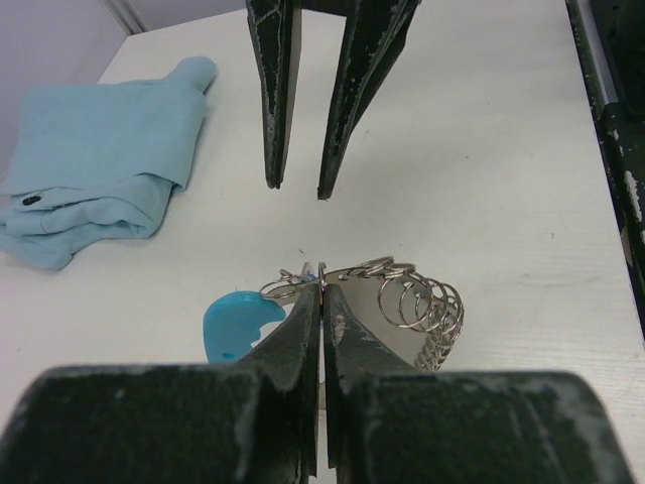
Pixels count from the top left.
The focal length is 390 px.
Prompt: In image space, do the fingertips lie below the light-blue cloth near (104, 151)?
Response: yes

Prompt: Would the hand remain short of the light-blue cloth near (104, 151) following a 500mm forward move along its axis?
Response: no

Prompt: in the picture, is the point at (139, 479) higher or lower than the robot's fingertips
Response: lower

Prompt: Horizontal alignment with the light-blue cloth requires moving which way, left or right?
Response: left

